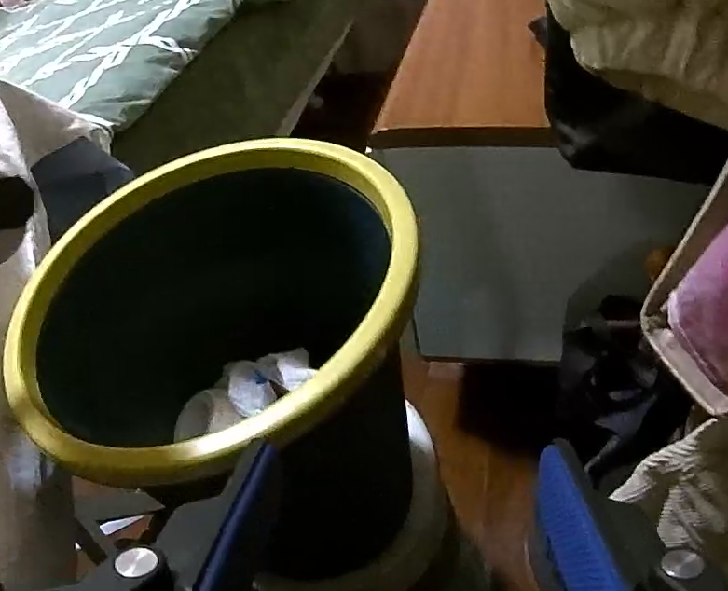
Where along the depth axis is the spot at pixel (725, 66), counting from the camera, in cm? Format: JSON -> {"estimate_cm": 13.7}
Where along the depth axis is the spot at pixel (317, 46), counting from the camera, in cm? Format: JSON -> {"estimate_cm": 151.3}
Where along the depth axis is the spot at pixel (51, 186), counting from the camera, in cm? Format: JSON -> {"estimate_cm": 54.1}
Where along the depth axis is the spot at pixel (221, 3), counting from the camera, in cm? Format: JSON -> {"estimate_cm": 108.1}
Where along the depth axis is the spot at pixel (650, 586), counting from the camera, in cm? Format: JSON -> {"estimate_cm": 6.8}
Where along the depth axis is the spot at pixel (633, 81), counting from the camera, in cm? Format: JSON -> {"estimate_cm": 16.5}
